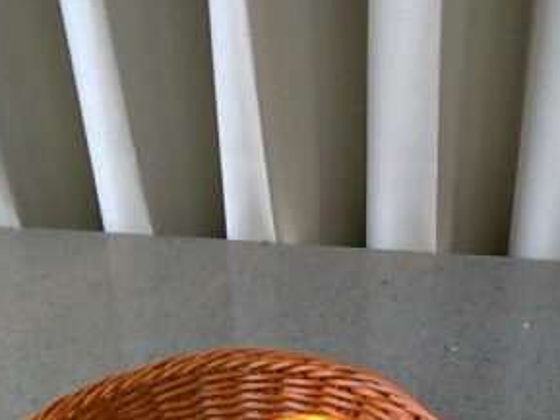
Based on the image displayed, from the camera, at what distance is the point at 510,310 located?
598mm

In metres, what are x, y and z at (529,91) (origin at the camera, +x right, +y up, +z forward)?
(0.207, 0.098, 0.642)

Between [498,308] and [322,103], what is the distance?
0.230 metres

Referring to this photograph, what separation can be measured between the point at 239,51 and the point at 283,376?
0.303 meters

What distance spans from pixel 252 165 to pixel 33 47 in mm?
225

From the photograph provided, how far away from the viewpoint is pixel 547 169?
64.2 cm

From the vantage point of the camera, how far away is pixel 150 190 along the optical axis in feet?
2.394

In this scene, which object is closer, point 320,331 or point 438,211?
point 320,331

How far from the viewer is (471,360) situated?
535 millimetres

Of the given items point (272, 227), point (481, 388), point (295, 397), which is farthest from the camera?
point (272, 227)

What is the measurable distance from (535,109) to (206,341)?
1.072ft

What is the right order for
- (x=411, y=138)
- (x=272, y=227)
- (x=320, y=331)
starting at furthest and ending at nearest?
(x=272, y=227)
(x=411, y=138)
(x=320, y=331)

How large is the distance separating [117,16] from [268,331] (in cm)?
28.0

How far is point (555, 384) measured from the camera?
506 millimetres

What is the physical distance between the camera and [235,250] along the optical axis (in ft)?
2.346

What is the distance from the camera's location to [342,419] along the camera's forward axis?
1.194ft

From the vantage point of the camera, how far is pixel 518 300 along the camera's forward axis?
24.03 inches

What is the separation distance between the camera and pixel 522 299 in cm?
61.3

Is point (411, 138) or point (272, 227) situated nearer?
point (411, 138)

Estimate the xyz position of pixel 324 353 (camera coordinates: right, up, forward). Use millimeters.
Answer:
(33, -104, 555)

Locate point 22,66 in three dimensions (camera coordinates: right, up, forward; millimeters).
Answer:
(-228, 125, 734)

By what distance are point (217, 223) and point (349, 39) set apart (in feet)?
0.745

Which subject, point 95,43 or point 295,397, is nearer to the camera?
point 295,397
